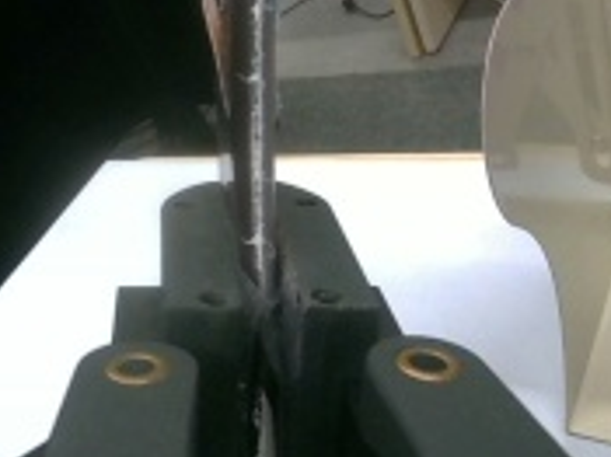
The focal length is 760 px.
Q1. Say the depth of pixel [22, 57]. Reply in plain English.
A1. Measured from the camera, pixel [22, 57] is 1.49 m away.

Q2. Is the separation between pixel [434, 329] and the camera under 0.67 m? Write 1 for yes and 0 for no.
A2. 1

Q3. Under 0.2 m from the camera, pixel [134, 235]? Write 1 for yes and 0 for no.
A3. 0

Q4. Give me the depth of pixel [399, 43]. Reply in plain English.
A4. The estimated depth of pixel [399, 43] from the camera is 1.92 m.

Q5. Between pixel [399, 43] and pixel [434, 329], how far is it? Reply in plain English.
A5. The distance separating pixel [434, 329] and pixel [399, 43] is roughly 1.62 m.

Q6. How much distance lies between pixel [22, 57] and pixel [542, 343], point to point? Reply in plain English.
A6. The distance separating pixel [22, 57] and pixel [542, 343] is roughly 1.38 m.

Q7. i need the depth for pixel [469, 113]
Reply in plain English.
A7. Measured from the camera, pixel [469, 113] is 1.62 m away.

